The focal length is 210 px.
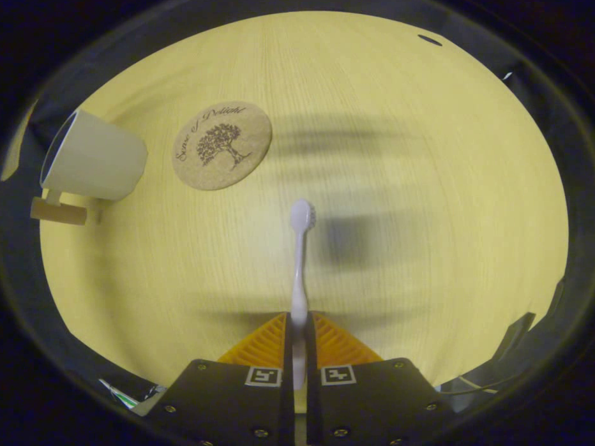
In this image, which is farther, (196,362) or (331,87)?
(331,87)

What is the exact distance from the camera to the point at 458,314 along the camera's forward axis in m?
0.126

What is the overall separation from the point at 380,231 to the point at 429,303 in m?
0.079

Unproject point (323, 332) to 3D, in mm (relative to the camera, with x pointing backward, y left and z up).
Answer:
(-108, -16, -72)

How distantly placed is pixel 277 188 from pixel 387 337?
0.523ft

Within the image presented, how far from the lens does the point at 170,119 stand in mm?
174

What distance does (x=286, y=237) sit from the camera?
150mm

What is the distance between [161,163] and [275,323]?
192 mm

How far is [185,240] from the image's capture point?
157 millimetres

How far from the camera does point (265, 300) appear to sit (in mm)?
146

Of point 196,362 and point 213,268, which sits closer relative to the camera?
point 196,362

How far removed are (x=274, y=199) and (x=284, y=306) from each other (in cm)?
9.1

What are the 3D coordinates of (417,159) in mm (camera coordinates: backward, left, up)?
(-146, -98, 61)

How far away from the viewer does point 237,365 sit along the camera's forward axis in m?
0.067

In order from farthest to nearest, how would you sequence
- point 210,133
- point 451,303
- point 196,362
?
point 210,133 > point 451,303 > point 196,362

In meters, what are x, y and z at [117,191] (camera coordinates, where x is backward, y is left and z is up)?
(-0.152, 0.181, 0.042)

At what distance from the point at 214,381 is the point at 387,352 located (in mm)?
143

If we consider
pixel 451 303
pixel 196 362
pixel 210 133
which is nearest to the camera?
pixel 196 362

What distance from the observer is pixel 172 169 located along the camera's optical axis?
16.6cm

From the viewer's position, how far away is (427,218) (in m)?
0.140

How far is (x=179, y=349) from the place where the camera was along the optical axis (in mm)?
148

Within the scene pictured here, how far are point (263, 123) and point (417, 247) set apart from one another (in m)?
0.168
